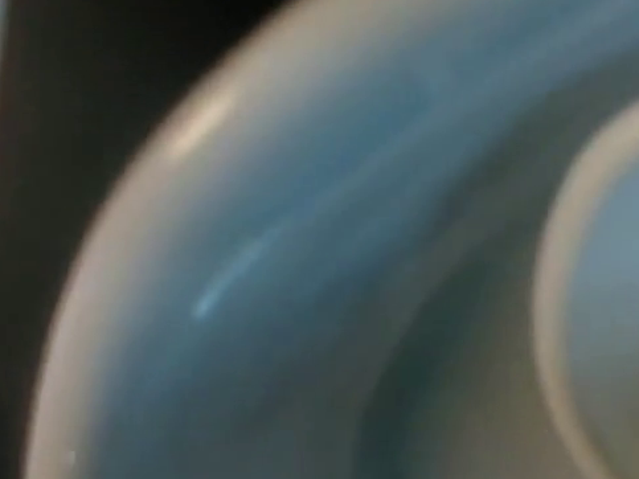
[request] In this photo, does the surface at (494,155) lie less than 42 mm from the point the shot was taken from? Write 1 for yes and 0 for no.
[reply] 0
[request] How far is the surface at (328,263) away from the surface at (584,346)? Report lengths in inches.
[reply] 1 in
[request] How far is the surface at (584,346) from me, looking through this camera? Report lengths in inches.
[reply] 4 in
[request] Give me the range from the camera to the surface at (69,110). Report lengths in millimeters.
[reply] 93 mm
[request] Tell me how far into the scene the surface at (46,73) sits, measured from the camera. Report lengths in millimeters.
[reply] 91 mm
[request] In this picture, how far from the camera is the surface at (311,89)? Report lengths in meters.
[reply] 0.09 m
